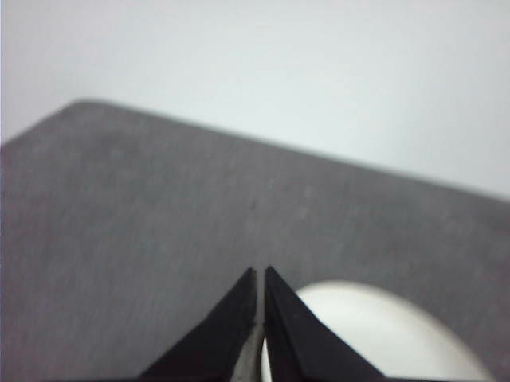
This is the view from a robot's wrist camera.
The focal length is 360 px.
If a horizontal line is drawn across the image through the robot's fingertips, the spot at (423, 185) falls above it.
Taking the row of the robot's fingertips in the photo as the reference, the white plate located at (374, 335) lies below it.
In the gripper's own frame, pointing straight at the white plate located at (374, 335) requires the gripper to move down.
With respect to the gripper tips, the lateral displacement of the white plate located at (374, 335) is 4.4 inches to the right.
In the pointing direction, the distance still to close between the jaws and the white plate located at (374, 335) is 7.3 inches.
